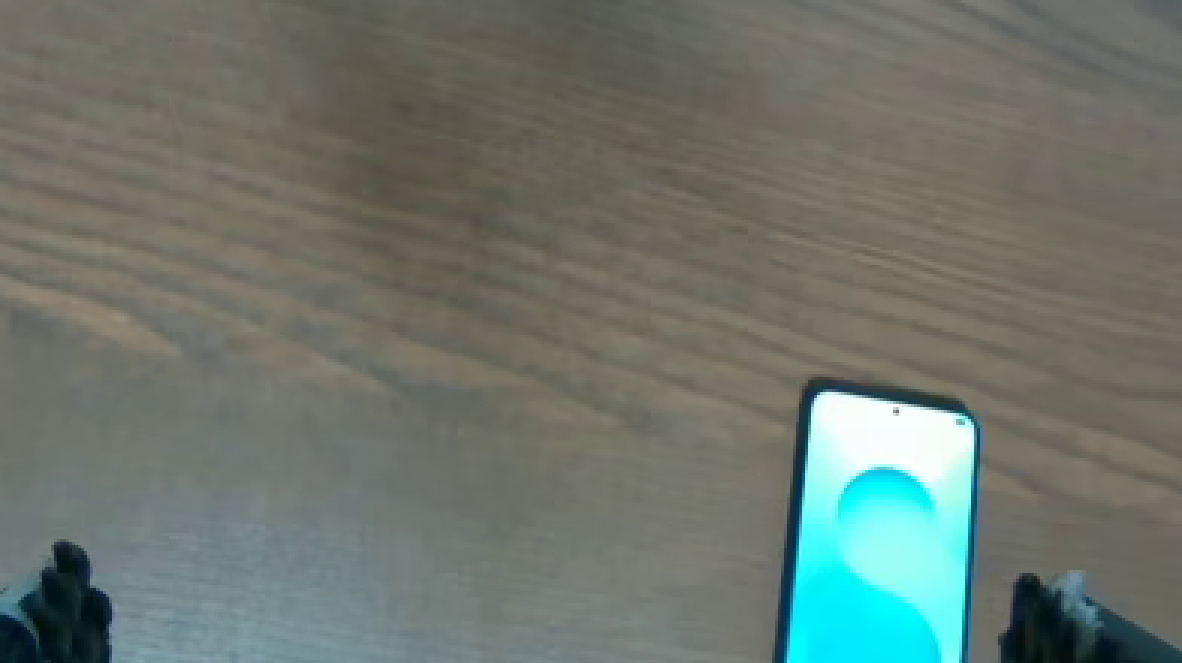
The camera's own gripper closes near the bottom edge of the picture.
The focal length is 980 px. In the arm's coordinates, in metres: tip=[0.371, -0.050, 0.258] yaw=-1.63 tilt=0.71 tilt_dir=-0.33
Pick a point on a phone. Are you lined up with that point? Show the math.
Phone: pixel (872, 631)
Going straight down, the gripper lands at: (388, 552)
Gap right in the picture ≈ 0.185 m
Gap up in the picture ≈ -0.028 m
Picture right, in the arm's axes = (cos(yaw), sin(yaw)) = (cos(-1.63), sin(-1.63)) = (-0.059, -0.998)
Picture up, in the arm's axes = (-sin(yaw), cos(yaw)) = (0.998, -0.059)
Move = gap right · picture right + gap up · picture up = 0.185 · (-0.059, -0.998) + (-0.028) · (0.998, -0.059) = (-0.039, -0.183) m
Goal = tip + move = (0.371, -0.050) + (-0.039, -0.183) = (0.332, -0.233) m
Distance to move = √((-0.039)² + (-0.183)²) = 0.187 m
Lined up (within 0.02 m)? 0.187 ≥ 0.02, so no
